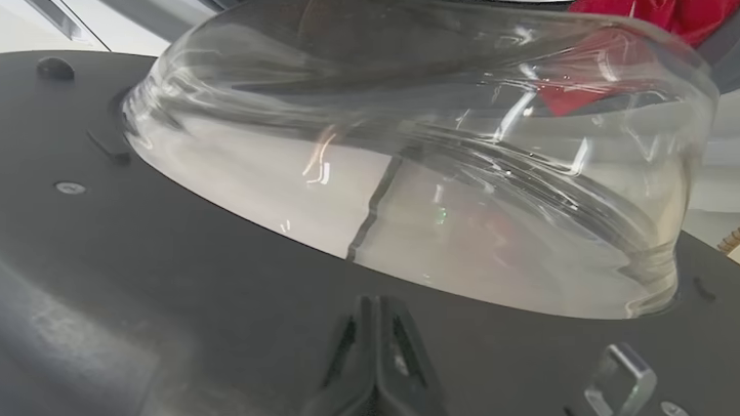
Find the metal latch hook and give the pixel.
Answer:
(620, 393)

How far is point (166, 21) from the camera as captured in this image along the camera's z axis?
1.104 ft

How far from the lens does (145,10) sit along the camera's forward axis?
1.053 ft

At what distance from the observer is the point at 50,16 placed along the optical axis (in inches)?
14.34

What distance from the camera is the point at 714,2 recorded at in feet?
0.832

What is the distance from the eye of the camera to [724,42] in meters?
0.248
